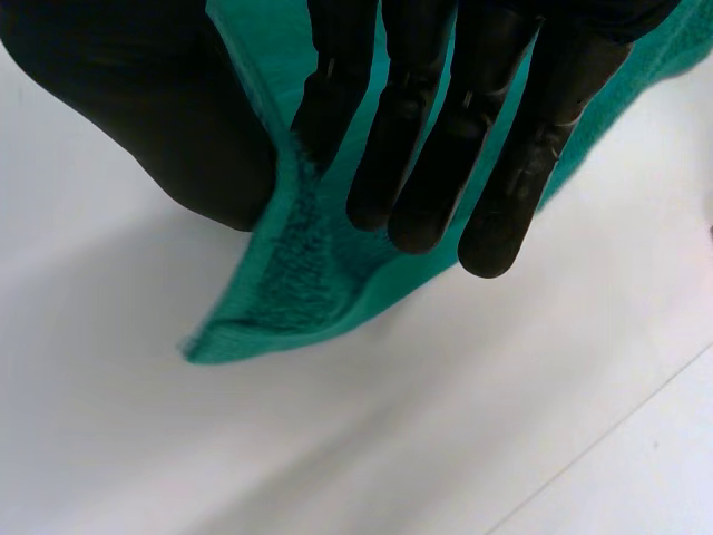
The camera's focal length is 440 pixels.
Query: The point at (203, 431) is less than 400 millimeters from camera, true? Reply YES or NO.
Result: YES
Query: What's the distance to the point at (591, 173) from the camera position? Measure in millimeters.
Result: about 258 millimeters
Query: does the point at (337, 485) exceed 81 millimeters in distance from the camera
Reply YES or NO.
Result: YES
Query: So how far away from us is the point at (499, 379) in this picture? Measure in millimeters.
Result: about 214 millimeters
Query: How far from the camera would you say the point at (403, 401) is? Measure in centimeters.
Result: about 19.6 centimeters
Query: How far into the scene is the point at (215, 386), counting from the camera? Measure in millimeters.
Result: about 171 millimeters
